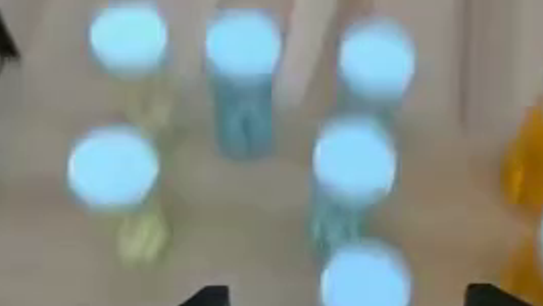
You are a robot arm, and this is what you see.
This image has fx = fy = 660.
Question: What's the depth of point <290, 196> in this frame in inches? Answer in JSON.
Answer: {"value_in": 10.7}

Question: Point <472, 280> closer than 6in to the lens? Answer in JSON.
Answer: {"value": false}

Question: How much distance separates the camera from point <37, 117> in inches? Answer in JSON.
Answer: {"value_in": 11.3}

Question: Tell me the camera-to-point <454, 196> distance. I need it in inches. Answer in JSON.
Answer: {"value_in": 10.7}

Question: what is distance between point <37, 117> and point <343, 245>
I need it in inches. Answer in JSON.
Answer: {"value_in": 5.5}

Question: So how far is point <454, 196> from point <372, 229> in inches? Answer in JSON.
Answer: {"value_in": 1.5}

